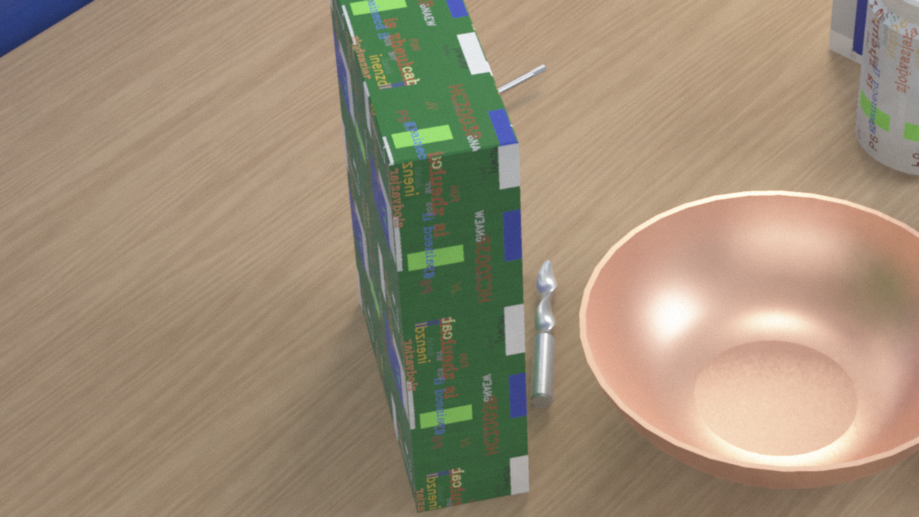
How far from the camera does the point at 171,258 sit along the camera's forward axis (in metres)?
1.17

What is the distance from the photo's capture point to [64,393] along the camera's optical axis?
1098 mm

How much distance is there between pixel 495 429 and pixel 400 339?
0.07 meters

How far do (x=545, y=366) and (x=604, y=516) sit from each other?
0.10 metres

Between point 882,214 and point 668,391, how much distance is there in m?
0.14

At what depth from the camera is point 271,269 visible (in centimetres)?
116.2

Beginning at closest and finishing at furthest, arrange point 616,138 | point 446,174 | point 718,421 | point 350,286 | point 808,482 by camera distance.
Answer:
point 446,174 → point 808,482 → point 718,421 → point 350,286 → point 616,138

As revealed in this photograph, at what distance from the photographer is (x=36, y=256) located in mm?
1178

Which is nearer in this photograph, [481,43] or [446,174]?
[446,174]

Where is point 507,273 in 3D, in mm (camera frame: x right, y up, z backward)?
(21, -6, -937)

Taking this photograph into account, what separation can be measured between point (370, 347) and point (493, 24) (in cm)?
29.0

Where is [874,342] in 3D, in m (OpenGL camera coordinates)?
(0.210, -0.042, -1.086)

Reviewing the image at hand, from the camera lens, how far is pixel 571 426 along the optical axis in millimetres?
1065

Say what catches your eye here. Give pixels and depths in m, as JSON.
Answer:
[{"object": "bowl", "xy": [763, 337], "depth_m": 1.101}]

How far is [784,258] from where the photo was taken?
1.11 m

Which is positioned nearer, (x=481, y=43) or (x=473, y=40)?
(x=473, y=40)

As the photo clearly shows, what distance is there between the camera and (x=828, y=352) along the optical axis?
1.09 m

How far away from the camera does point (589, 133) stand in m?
1.24
